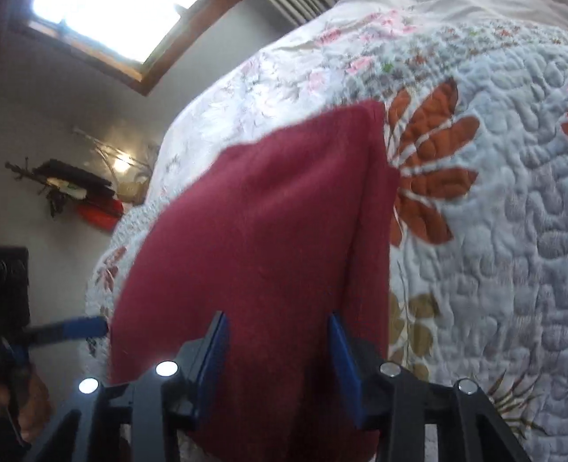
Prompt: whether pixel (81, 302) is farther from the viewer than pixel (319, 82)
Response: yes

Prompt: please estimate depth for pixel (95, 235)
Answer in a sentence.
Response: The scene depth at pixel (95, 235) is 7.4 feet.

Prompt: how far pixel (319, 82) from pixel (67, 123)
Answer in a sentence.
Response: In the real scene, pixel (319, 82) and pixel (67, 123) are separated by 9.4 feet, point to point.

Prompt: Find out if pixel (382, 383) is farther than 0.5 feet from the camera
Response: no

Prompt: How far is pixel (150, 100) to pixel (95, 235)? Answer in a sentence.
Response: The straight-line distance between pixel (150, 100) and pixel (95, 235) is 4.7 feet.

